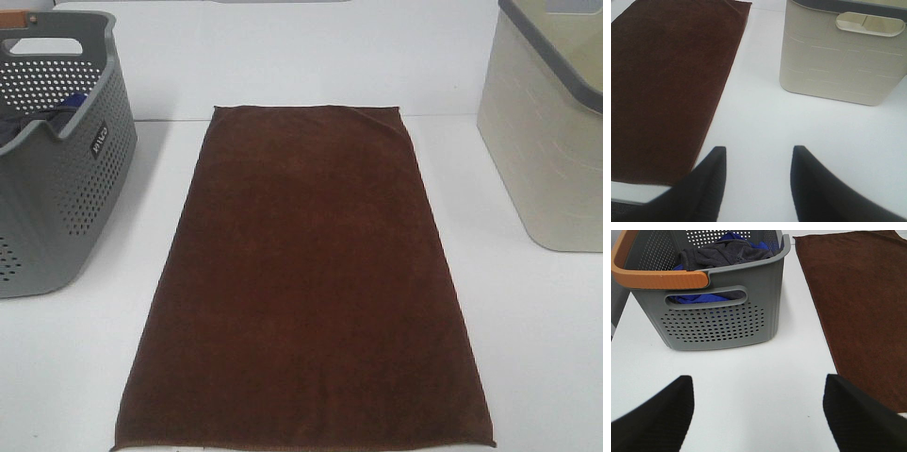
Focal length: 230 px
Operator: Between the orange handle located at (657, 276) and the towel located at (861, 308), which is nearer the lens?
Robot: orange handle
Operator: The surface at (712, 310) closer than 0.7 m to the lens?
Robot: Yes.
Operator: What is the distance between the camera and the surface at (753, 388)? [m] A rough figure will do. Just the number.
Robot: 0.40
Operator: How much distance separates the camera from the surface at (783, 408)? [m] A rough figure will do. Just the number.
Robot: 0.37
Operator: For the surface at (678, 265) and the surface at (685, 350), whose distance to the camera is larger?
Robot: surface at (678, 265)
Operator: Depth to the surface at (710, 401), please. [m] A rough figure will do. Just the number.
Robot: 0.39
Operator: How far away does the surface at (724, 239) sit from the point where this was shot? [m] A rough figure will do. Just the number.
Robot: 0.62
